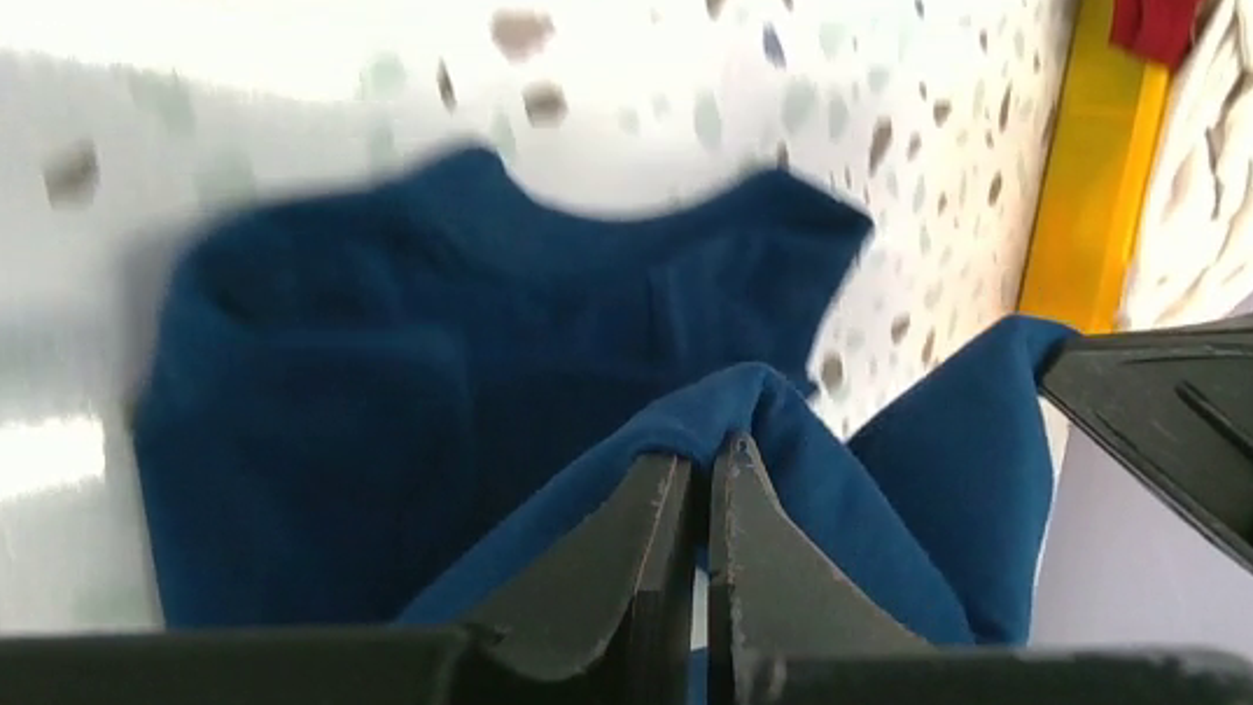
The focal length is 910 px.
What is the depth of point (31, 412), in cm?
16.5
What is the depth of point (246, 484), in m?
0.194
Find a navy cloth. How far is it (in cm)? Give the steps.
Pixel: (416, 370)
Edges: (151, 384), (1037, 403)
Span in the image = sqrt((1037 - 151)^2 + (403 - 384)^2) = 886 px
Real span ≈ 19.4 cm
Distance from the camera = focal length * real span / span in the image = 910 * 19.4 / 886 = 19.9 cm
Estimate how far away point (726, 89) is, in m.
0.304
